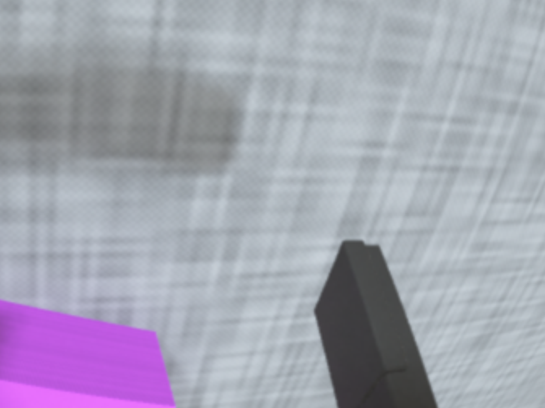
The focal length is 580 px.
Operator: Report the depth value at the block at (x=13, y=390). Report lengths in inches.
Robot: 5.7
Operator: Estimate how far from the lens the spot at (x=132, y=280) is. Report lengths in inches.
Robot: 7.1
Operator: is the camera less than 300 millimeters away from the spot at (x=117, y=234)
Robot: yes
